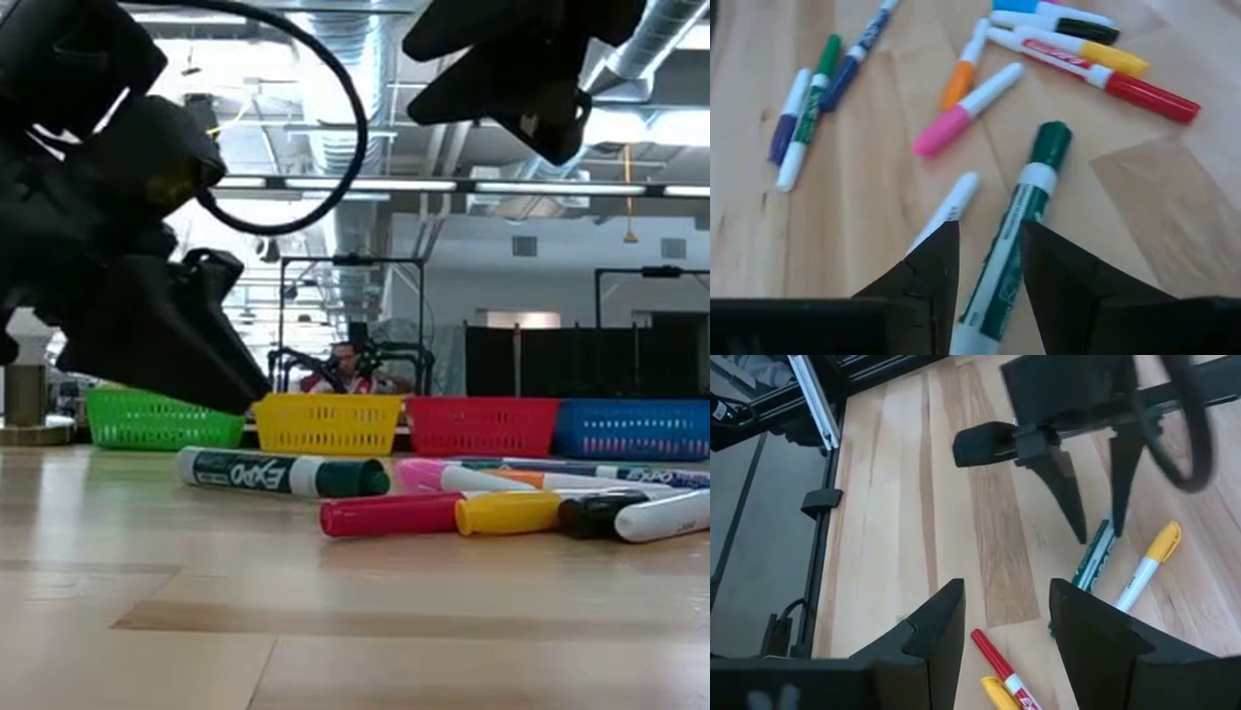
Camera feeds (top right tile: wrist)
<question>What's the approach distance from the fingertips to the slim green-capped marker seen at x=1025, y=213?</question>
<answer>About 2.7 cm</answer>
<question>Which way is the slim green-capped marker seen at x=1025, y=213 from the gripper, left or right?</question>
<answer>Right</answer>
